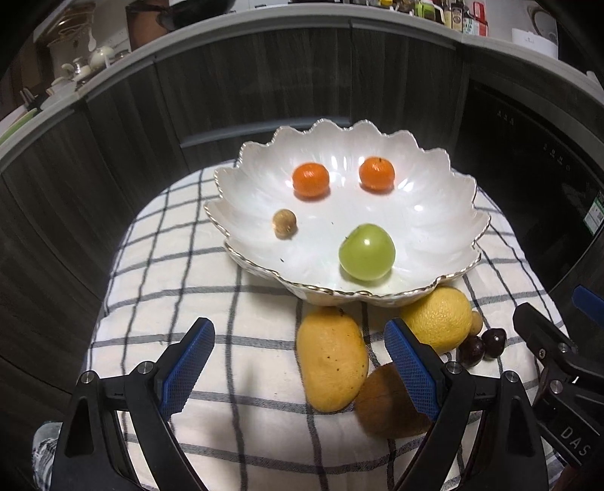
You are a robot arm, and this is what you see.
Could you estimate how far the white scalloped bowl at column 446, row 226 is from the camera?
21.8cm
Tell me the distance between the camera and the green fruit at column 367, row 252.
17.7cm
I'm wondering how far the kiwi at column 384, row 404 is from the small tan longan at column 284, row 223.
18.4cm
Report the point-to-point distance between the lemon at column 439, row 321 and the green fruit at column 367, row 252.
7.8cm
How far into the scene is the kiwi at column 384, row 404, counting from the camera?
11.0cm
Please compute the straight-line distance between the mango at column 332, row 358 and the white scalloped bowl at column 446, row 226.
18.8cm
How far into the scene is the mango at column 332, row 358, counting from the camera?
14.1cm
Give me the depth of the small tan longan at column 284, row 223.
23.2cm
